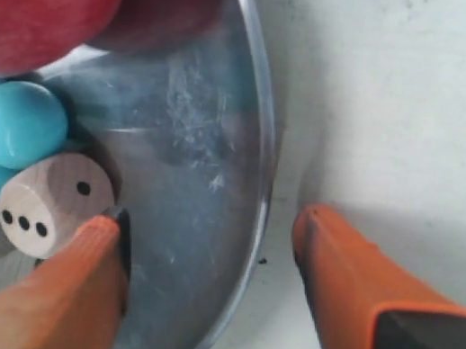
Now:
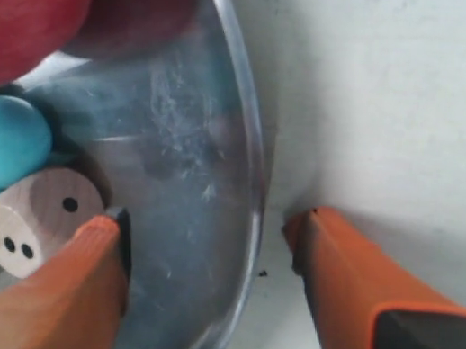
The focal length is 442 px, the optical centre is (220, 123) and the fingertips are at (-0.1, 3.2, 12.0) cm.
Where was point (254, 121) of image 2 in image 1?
[268, 119]
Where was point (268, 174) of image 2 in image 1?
[275, 166]
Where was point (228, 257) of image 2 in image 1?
[233, 243]
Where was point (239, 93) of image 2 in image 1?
[257, 92]
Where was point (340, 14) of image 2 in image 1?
[351, 23]
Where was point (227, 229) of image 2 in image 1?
[233, 216]
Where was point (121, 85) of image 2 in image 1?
[140, 78]
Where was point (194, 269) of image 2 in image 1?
[198, 255]
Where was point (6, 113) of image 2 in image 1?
[28, 98]
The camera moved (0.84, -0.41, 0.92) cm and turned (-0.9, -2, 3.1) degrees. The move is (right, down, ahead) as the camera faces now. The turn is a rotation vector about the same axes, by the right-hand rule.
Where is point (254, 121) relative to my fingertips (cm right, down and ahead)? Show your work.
Match in image 1: (268, 119)
Lens distortion: small
Without the rotation = (268, 119) rotated by (0.9, 2, -3.1) degrees = (283, 109)
Disparity in x = 283 - 254 = 29 px
Pixels from centre = 283 - 220 = 63 px
Depth = (focal length * move right - pixels from centre * move ahead) / disparity = (442 * 0.84 - 63 * 0.92) / 29 = (371.28 - 57.96) / 29 = 313.32 / 29 = 10.8 cm
Right of the camera = (x - centre x) * depth / focal length = (254 - 220) * 10.8 / 442 = 0.8 cm
Down from the camera = (y - centre y) * depth / focal length = (121 - 123) * 10.8 / 442 = 0.0 cm
From the fingertips = (right, down, depth) - fingertips = (0.8, 0.0, 10.8) - (-0.1, 3.2, 12.0) = (0.9, -3.2, -1.2) cm
Between the fingers? no
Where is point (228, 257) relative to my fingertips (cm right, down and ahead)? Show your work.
Match in image 1: (233, 243)
Lens distortion: small
Without the rotation = (233, 243) rotated by (0.9, 2, -3.1) degrees = (255, 235)
Disparity in x = 255 - 228 = 27 px
Pixels from centre = 255 - 220 = 35 px
Depth = (focal length * move right - pixels from centre * move ahead) / disparity = (442 * 0.84 - 35 * 0.92) / 27 = (371.28 - 32.2) / 27 = 339.08 / 27 = 12.6 cm
Right of the camera = (x - centre x) * depth / focal length = (228 - 220) * 12.6 / 442 = 0.2 cm
Down from the camera = (y - centre y) * depth / focal length = (257 - 123) * 12.6 / 442 = 3.8 cm
From the fingertips = (right, down, depth) - fingertips = (0.2, 3.8, 12.6) - (-0.1, 3.2, 12.0) = (0.3, 0.6, 0.6) cm
Between the fingers? yes
